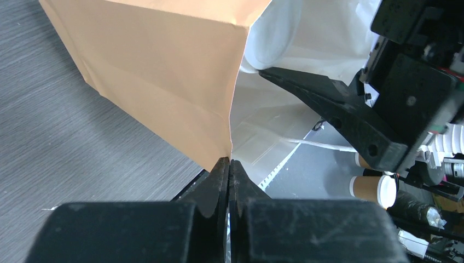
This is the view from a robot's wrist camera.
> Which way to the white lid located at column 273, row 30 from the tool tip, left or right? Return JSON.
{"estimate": "right"}
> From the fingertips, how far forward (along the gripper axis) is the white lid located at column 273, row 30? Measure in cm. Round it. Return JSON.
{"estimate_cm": 10}
